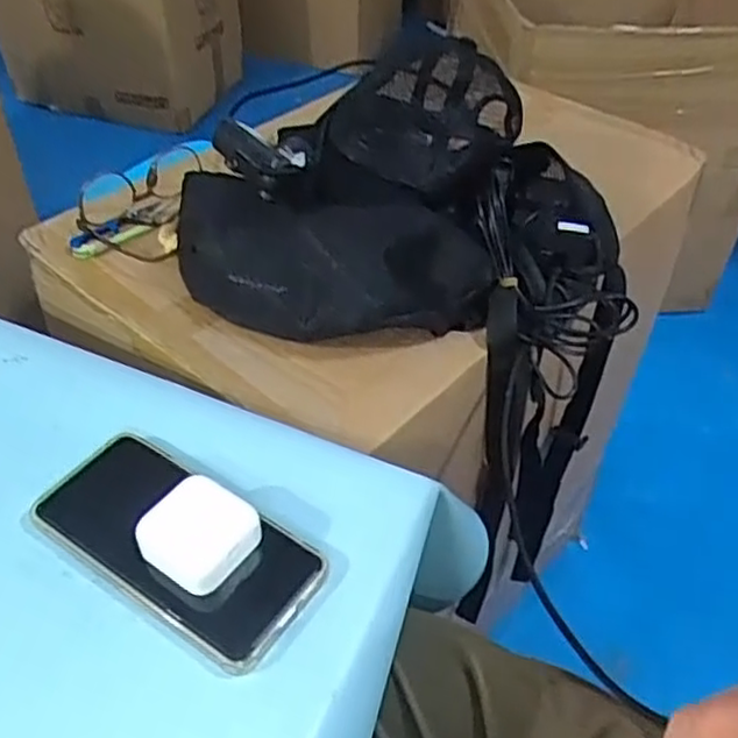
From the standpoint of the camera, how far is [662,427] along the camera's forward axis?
58.48 inches

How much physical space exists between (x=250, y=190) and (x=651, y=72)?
980 millimetres

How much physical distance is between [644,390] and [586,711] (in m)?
1.12

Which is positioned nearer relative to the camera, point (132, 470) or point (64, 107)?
point (132, 470)

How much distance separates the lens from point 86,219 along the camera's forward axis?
28.37 inches

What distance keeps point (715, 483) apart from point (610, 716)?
3.559ft

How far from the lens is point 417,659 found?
1.718 feet

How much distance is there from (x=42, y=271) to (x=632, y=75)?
1.07 m

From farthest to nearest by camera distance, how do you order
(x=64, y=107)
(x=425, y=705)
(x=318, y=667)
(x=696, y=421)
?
(x=64, y=107) → (x=696, y=421) → (x=425, y=705) → (x=318, y=667)

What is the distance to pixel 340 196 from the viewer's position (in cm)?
64.5

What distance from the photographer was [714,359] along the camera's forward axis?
63.95 inches

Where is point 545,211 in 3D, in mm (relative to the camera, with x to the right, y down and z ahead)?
(149, -133, 670)

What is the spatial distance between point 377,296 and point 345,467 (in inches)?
6.11

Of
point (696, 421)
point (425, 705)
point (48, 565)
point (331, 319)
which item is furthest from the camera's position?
point (696, 421)

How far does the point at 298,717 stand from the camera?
390 millimetres

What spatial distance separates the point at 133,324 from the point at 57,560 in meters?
0.24

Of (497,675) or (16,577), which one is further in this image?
(497,675)

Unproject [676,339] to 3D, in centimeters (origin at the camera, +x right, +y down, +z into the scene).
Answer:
(64.3, -6.2, 165.6)

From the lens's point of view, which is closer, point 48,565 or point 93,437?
point 48,565

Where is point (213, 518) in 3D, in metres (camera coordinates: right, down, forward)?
(-0.086, 0.082, 0.436)

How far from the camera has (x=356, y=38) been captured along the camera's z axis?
2.57 metres

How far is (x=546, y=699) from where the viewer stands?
49.2 centimetres

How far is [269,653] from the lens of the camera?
0.41 metres
